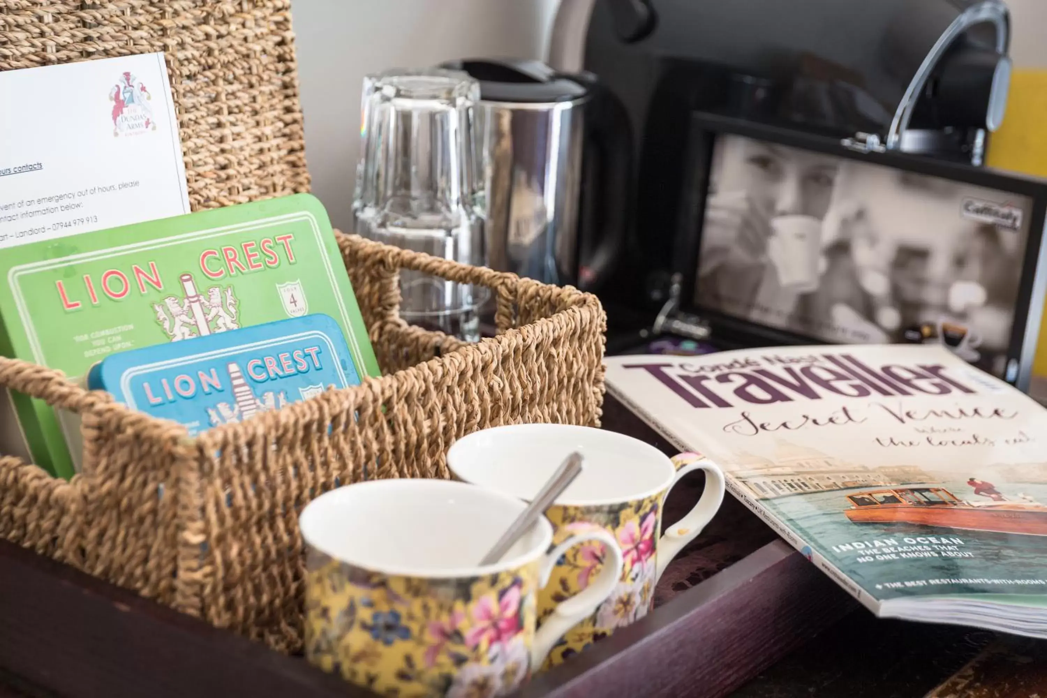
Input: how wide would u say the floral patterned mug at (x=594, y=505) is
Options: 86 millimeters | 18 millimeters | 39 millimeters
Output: 86 millimeters
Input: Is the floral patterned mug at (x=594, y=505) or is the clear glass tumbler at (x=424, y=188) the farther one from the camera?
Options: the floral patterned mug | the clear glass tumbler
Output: the clear glass tumbler
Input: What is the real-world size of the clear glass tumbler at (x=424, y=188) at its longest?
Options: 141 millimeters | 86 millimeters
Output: 141 millimeters
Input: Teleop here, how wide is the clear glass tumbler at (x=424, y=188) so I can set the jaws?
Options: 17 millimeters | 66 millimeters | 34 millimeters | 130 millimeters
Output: 66 millimeters
